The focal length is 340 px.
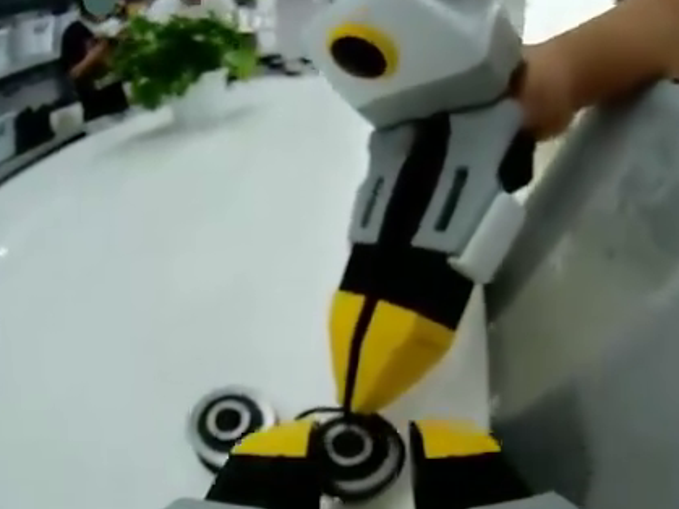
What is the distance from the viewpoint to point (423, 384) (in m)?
0.172

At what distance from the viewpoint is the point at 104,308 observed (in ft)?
0.737

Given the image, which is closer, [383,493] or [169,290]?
[383,493]

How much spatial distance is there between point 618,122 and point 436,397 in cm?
21.3

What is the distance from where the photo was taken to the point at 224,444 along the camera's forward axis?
12.6cm

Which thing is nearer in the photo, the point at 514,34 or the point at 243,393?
the point at 514,34

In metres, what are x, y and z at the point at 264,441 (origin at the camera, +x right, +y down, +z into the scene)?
(-0.023, 0.056, 0.091)

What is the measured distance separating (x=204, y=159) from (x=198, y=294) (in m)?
0.337

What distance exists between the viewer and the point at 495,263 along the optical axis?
113mm

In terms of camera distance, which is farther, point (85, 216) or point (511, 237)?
point (85, 216)

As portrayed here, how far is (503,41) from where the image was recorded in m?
0.102

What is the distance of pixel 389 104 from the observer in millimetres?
138

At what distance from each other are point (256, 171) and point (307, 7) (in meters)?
4.881

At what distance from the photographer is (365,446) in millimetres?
126

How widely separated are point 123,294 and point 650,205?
1.214 feet

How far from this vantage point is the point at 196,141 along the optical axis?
603 millimetres

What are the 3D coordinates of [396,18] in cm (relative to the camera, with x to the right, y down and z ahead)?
(1.8, -7.9, 9.4)
